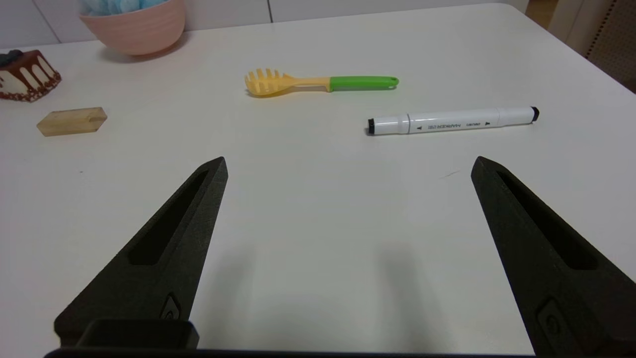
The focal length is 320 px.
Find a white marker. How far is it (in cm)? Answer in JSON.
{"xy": [407, 123], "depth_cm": 29.7}
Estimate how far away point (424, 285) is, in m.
0.19
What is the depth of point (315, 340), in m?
0.18
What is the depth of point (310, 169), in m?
0.28
